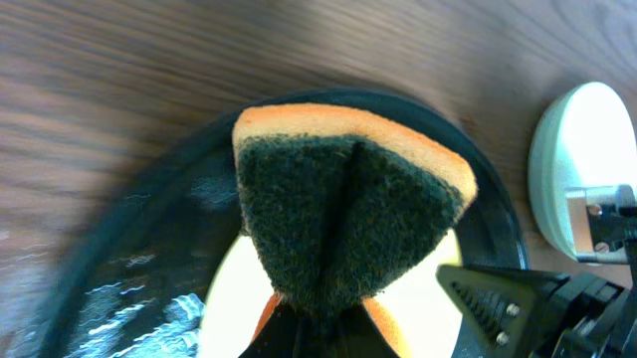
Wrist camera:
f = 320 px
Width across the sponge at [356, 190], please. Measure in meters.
0.047

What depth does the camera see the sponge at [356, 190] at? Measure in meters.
0.072

